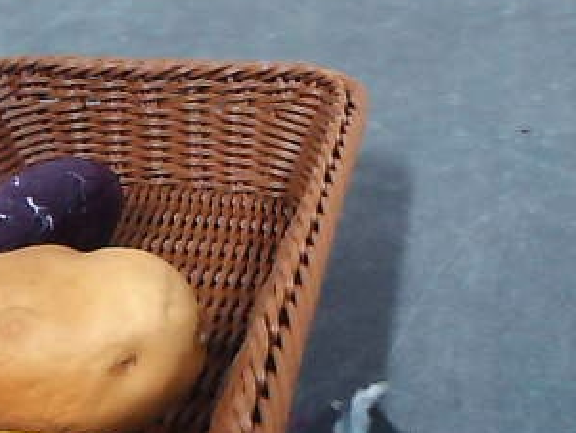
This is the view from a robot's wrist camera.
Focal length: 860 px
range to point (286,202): 40.4 cm
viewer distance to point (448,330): 34.0 cm
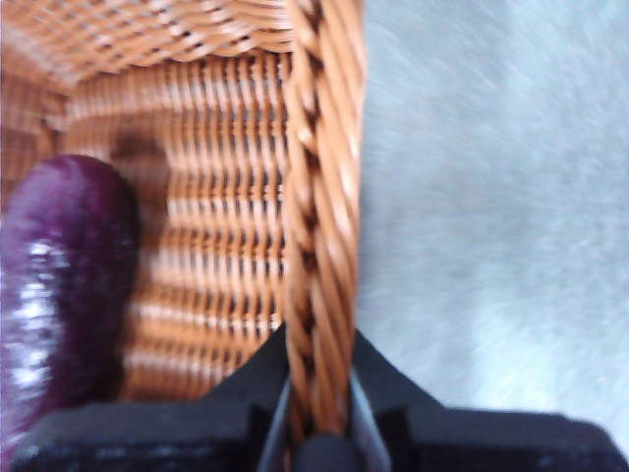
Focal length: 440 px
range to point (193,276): 16.2 cm
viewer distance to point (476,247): 15.6 cm
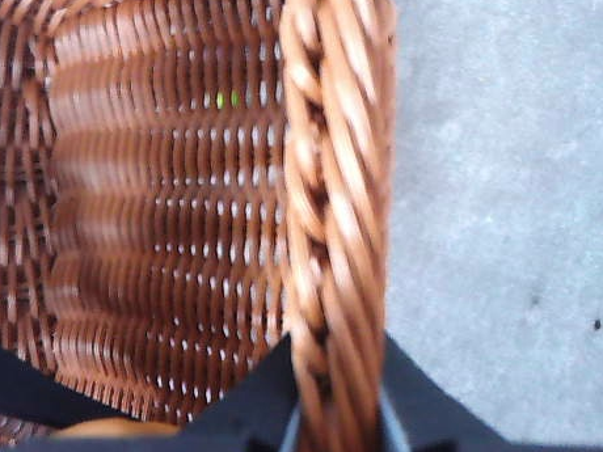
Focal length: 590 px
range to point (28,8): 25.1 cm
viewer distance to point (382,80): 9.2 cm
